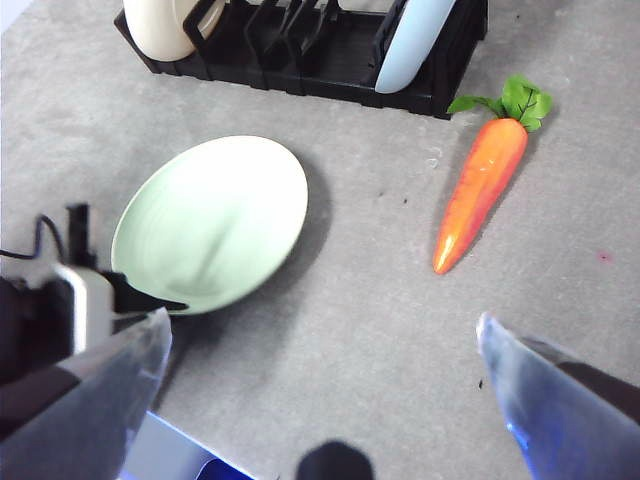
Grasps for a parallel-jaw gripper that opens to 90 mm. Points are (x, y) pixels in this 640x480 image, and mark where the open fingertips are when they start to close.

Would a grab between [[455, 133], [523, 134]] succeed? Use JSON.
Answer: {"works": false, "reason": "slips"}

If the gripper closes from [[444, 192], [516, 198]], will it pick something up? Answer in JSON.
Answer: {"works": true}

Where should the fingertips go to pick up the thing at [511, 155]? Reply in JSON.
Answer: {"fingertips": [[442, 194], [506, 213]]}

